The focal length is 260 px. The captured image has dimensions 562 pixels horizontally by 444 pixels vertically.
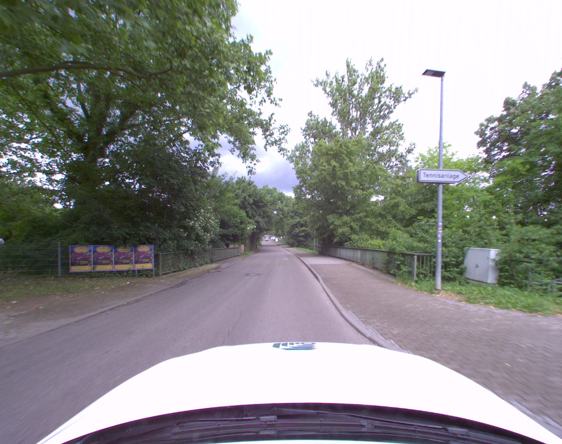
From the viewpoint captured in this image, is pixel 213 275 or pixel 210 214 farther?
pixel 210 214

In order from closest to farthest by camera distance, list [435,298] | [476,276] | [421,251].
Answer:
[435,298]
[476,276]
[421,251]

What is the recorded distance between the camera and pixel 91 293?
7.92 meters

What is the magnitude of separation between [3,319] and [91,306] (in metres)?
1.49

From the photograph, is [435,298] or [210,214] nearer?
[435,298]

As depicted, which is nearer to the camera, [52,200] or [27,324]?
[27,324]

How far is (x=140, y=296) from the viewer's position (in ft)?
25.9

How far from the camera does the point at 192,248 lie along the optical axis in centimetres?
1388

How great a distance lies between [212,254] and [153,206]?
21.8 feet

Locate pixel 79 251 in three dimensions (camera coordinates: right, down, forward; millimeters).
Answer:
(-7732, 1148, 10448)

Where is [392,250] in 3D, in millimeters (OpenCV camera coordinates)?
(4655, 1163, 10744)

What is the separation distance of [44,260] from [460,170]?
15.0 metres

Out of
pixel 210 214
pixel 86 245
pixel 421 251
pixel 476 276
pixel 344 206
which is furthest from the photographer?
pixel 344 206

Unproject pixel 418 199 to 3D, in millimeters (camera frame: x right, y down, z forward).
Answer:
(15225, -2386, 28909)

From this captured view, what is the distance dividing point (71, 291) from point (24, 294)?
105 cm

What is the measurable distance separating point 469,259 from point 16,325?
11.6m

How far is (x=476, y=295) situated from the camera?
6.09 metres

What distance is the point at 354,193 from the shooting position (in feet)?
75.0

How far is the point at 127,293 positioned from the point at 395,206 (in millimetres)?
20772

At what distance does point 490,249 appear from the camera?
740 cm

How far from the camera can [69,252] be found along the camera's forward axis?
34.3 ft

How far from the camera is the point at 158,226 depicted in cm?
1235

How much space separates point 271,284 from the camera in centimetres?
956
